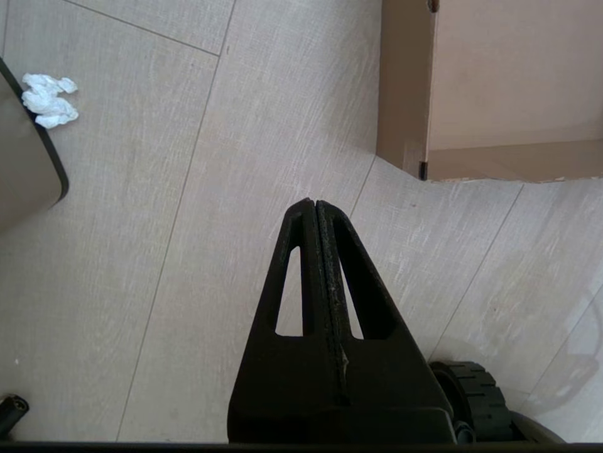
Of point [24, 319] and point [181, 63], the shallower in depth is point [181, 63].
Of point [201, 425] and point [320, 150], the shallower in depth is point [320, 150].
Of point [102, 234] and point [139, 38], the shallower in depth is point [139, 38].
The camera is separated from point [408, 223] by 52.6 centimeters.
